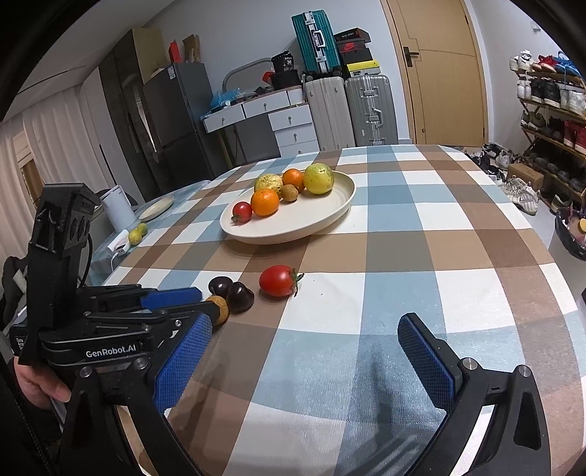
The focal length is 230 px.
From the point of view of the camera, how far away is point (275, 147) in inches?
107.04

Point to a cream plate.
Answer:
(331, 207)

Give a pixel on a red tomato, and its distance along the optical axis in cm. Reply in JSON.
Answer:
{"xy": [276, 280], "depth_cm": 20.1}

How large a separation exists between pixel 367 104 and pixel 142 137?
2.83 metres

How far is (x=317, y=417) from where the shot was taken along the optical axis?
113mm

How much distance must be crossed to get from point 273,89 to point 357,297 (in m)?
2.46

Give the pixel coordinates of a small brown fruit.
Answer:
(223, 309)

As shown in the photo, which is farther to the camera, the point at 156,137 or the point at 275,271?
the point at 156,137

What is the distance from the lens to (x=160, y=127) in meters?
2.26

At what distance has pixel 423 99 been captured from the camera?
81.58 inches

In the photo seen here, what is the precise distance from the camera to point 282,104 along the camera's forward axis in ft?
6.27

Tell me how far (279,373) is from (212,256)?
0.668 feet

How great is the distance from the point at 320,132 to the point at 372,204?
6.302ft

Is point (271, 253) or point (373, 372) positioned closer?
point (373, 372)

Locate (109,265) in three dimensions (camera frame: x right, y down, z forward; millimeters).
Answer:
(-822, 104, 763)

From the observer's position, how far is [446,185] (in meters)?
0.31

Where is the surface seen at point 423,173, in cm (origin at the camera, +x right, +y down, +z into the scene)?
(24.1, -12.4, 36.5)

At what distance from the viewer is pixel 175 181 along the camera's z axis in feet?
8.93

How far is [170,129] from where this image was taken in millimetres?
2247

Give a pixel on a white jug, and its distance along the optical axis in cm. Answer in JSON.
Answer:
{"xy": [118, 207], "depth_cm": 98.9}

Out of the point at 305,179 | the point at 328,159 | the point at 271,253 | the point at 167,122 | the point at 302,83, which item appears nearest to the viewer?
the point at 271,253
